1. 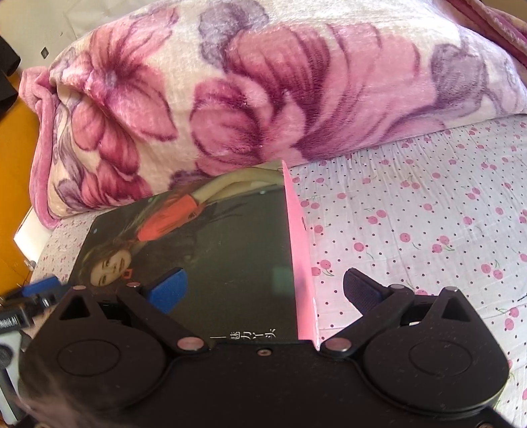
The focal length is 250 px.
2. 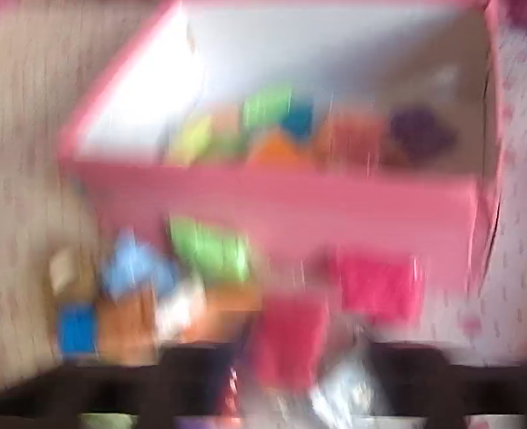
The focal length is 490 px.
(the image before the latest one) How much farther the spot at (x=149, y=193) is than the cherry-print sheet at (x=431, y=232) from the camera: 9.4 inches.
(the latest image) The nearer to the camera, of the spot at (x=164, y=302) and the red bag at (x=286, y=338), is the red bag at (x=286, y=338).
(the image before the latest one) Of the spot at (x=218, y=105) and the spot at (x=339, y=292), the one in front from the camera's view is the spot at (x=339, y=292).
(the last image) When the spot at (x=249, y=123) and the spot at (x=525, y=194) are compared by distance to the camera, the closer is the spot at (x=525, y=194).
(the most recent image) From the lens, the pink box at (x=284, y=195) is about 10.4 inches away.
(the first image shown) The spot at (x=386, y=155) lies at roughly 14.2 inches from the camera.
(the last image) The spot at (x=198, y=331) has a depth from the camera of 11.5 inches.
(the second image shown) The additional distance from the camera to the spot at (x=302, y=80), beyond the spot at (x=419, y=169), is 3.4 inches.
